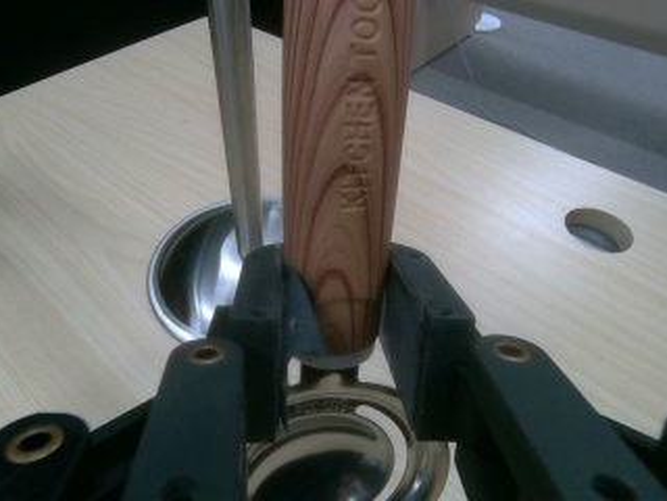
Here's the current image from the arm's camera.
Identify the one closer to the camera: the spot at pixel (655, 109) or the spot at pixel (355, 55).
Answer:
The spot at pixel (355, 55)
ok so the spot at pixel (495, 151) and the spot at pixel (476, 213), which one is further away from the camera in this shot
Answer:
The spot at pixel (495, 151)
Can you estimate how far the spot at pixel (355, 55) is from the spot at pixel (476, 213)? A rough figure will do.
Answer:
31 centimetres
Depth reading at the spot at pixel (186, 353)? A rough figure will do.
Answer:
7 centimetres
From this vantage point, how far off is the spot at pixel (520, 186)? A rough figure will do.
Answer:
40 centimetres
